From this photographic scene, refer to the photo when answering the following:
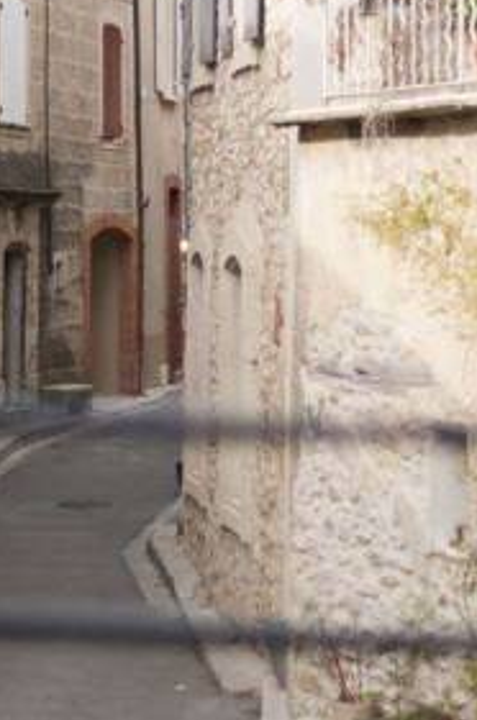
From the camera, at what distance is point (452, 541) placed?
8232 mm

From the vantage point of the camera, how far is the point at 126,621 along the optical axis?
6.71 ft

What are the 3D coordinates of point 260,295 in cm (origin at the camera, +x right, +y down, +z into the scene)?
(12, -36, 1149)

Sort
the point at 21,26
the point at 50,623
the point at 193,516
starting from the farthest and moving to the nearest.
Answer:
the point at 21,26 → the point at 193,516 → the point at 50,623

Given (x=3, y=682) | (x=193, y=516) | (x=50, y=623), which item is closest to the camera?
(x=50, y=623)

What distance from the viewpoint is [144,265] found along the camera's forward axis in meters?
24.3

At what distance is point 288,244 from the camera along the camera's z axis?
1056cm

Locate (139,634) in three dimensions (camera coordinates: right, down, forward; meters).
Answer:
(-0.09, 0.24, 1.84)

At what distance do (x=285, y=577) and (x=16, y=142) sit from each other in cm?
1075

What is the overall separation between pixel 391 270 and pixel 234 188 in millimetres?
3386

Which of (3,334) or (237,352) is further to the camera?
(3,334)

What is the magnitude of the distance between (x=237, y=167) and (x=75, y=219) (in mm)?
10227

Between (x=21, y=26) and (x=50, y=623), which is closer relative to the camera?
(x=50, y=623)

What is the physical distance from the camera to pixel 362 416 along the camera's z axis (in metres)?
9.23

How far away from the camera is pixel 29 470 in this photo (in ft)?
60.2

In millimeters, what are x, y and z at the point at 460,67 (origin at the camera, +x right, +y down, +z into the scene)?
(953, -1253, 8849)

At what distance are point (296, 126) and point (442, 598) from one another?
2844mm

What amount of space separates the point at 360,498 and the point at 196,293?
581 cm

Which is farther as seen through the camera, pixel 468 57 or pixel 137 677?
pixel 137 677

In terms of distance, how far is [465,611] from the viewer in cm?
813

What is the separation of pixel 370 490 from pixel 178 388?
15.5 m

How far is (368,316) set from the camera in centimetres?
944

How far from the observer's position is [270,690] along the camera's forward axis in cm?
1039
